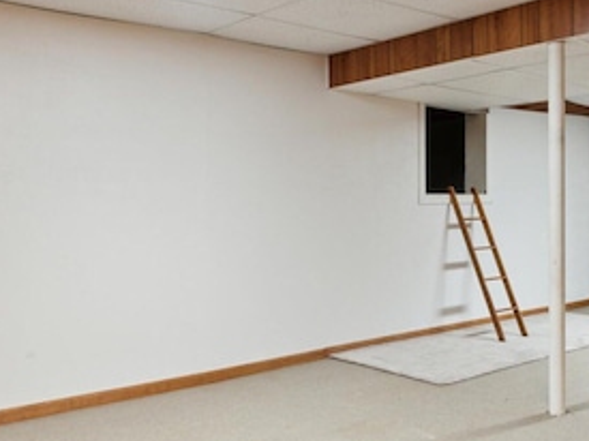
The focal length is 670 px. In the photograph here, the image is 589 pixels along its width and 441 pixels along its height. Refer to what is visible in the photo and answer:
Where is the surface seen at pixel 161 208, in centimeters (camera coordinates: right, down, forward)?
(-85, -7, 435)

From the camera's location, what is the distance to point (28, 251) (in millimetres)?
3853

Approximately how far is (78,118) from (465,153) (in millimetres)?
3758

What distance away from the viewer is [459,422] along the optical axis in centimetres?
357

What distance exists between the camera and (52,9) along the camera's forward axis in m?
3.92

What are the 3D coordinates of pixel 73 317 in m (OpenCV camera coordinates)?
(-1.30, 0.58, 3.99)

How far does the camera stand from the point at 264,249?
485 centimetres

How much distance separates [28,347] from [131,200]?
41.6 inches

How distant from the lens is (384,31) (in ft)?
14.4

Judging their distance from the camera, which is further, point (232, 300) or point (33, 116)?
point (232, 300)

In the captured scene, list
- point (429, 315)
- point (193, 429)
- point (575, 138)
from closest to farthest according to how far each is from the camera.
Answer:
point (193, 429) < point (429, 315) < point (575, 138)

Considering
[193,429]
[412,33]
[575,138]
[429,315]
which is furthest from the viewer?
[575,138]

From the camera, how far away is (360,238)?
544 cm

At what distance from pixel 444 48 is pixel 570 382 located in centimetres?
232

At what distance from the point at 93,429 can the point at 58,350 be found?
0.57 m

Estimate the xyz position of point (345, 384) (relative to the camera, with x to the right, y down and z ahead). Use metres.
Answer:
(0.35, 1.09, 4.41)

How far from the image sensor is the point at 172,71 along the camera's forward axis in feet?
14.4

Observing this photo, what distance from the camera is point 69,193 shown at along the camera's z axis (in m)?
3.99

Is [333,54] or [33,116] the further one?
[333,54]

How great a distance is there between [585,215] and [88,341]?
5.78 m

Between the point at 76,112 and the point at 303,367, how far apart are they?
7.73 feet

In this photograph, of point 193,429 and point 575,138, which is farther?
point 575,138

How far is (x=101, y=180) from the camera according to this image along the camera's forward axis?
4109 millimetres
